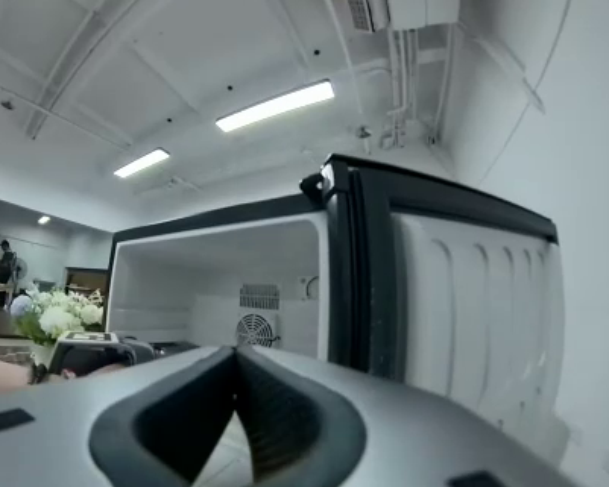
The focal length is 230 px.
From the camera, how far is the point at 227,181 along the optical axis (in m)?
3.683

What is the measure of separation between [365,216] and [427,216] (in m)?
0.065

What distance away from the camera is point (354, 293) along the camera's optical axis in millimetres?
141

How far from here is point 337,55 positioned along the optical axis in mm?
2002

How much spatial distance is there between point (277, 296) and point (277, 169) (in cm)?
329.8

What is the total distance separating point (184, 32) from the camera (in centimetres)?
148.5

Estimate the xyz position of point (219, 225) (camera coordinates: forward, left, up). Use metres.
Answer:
(0.241, 0.093, 0.020)

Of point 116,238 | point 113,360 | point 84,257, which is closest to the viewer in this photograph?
point 113,360

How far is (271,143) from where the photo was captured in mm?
3089

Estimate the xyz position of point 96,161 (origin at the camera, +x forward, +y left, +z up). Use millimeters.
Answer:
(2910, 3717, 1532)

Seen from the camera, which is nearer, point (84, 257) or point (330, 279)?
point (330, 279)

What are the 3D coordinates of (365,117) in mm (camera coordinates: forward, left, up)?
(2681, -809, 1523)

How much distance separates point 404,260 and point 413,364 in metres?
0.065

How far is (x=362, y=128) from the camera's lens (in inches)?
96.35

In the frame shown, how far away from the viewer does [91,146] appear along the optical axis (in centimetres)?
252.7

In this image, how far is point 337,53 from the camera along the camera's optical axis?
199.0 cm

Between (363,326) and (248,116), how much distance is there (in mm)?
2325

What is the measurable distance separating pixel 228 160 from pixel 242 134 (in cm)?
52.7

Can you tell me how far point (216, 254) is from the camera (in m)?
0.330

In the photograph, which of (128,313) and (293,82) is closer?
(128,313)

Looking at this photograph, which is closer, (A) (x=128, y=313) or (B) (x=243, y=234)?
(B) (x=243, y=234)

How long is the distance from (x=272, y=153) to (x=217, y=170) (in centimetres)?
96.1

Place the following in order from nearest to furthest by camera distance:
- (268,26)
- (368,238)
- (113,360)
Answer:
(368,238)
(113,360)
(268,26)
